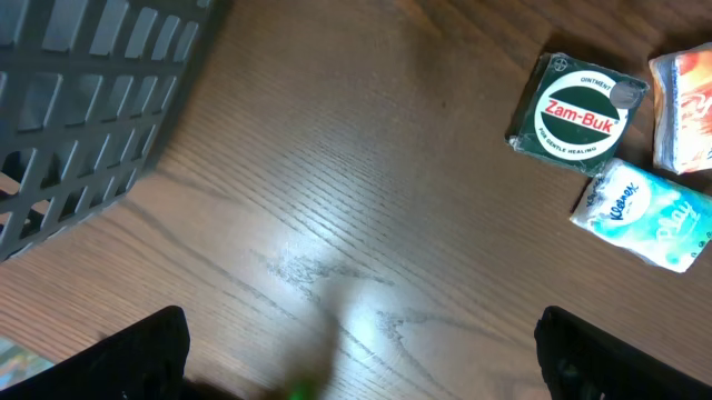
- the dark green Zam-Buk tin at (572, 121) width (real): 0.06 metres.
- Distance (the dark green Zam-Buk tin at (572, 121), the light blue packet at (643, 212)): 0.08 metres.
